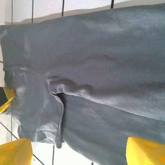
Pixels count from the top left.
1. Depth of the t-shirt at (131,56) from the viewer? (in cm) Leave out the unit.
20.6
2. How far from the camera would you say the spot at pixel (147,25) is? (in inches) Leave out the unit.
7.4
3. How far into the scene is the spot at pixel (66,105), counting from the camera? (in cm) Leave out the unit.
29.9
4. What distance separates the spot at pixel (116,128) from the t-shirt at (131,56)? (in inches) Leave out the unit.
3.8
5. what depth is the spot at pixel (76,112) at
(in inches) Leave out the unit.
11.2
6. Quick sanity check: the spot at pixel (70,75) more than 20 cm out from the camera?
Yes
